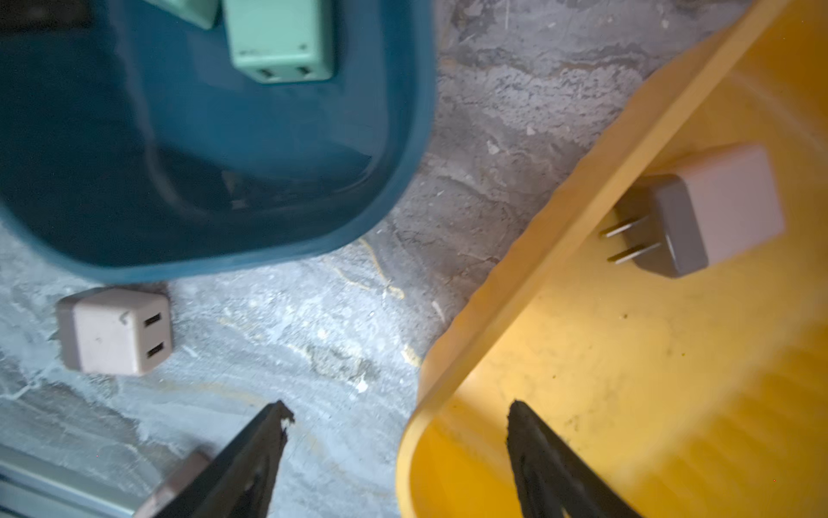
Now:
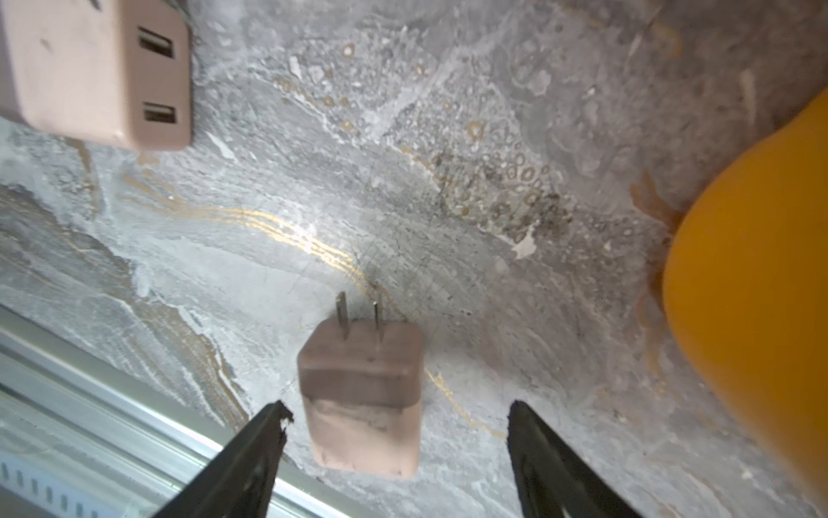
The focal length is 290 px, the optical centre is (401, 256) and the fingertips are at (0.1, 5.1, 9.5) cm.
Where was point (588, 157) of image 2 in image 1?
[379, 341]
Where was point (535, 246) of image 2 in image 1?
[367, 385]
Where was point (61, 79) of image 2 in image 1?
[104, 352]
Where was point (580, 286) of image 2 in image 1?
[394, 402]
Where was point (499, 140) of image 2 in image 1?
[335, 337]
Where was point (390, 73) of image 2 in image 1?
[275, 312]
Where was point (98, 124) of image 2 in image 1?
[124, 369]
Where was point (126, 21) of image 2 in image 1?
[139, 322]
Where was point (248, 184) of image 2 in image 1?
[207, 369]
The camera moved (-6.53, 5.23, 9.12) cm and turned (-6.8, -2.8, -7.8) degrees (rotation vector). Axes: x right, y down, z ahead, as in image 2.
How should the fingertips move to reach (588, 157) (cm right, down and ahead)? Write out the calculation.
In image 1: (379, 341)
Lens distortion: small
With the camera's turn undone = (379, 341) rotated by (6.8, 2.8, 7.8) degrees = (385, 302)
Disparity in x = 385 − 588 = -203 px
Pixels from centre = 385 − 401 = -16 px
Depth = (focal length × move right − pixels from centre × move ahead) ÷ disparity = (290 × (-6.53) − (-16) × 9.12) ÷ (-203) = (-1893.7 − (-145.92)) ÷ (-203) = -1747.78 ÷ (-203) = 8.6 cm
Right of the camera ≈ 5.6 cm
Down from the camera ≈ -2.7 cm
Offset = (right, down, depth) − fingertips = (5.6, -2.7, 8.6) − (0.1, 5.1, 9.5) = (5.5, -7.8, -0.9) cm
Is that point where the fingertips would close? no
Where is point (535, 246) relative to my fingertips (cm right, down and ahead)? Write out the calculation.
In image 1: (367, 385)
Lens distortion: small
With the camera's turn undone = (367, 385) rotated by (6.8, 2.8, 7.8) degrees = (368, 341)
Disparity in x = 368 − 535 = -167 px
Pixels from centre = 368 − 401 = -33 px
Depth = (focal length × move right − pixels from centre × move ahead) ÷ disparity = (290 × (-6.53) − (-33) × 9.12) ÷ (-167) = (-1893.7 − (-300.96)) ÷ (-167) = -1592.74 ÷ (-167) = 9.5 cm
Right of the camera = (x − centre x) × depth ÷ focal length = (535 − 401) × 9.5 ÷ 290 = 4.4 cm
Down from the camera = (y − centre y) × depth ÷ focal length = (246 − 256) × 9.5 ÷ 290 = -0.3 cm
Offset = (right, down, depth) − fingertips = (4.4, -0.3, 9.5) − (0.1, 5.1, 9.5) = (4.3, -5.4, 0.0) cm
Is that point where the fingertips would close? no
